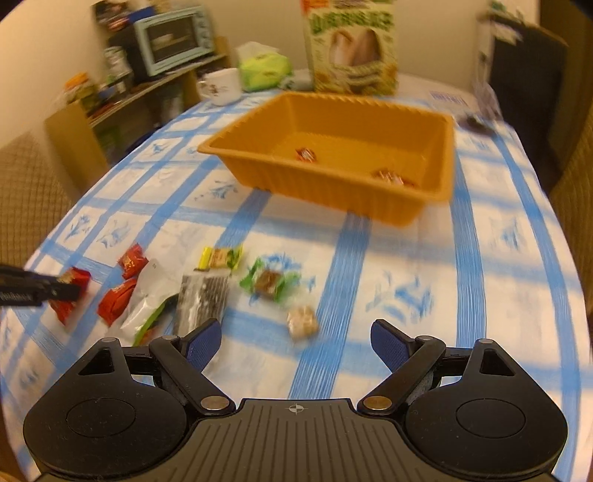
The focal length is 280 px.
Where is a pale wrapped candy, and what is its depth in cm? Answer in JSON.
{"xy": [302, 322], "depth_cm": 20.3}
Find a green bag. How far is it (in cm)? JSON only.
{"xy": [264, 70], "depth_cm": 60.6}
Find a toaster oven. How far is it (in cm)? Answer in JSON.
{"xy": [174, 38], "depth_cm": 92.0}
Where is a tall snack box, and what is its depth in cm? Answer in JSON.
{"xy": [352, 48], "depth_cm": 44.4}
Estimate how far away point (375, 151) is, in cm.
36.6
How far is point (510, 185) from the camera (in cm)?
30.1
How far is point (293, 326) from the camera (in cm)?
20.2
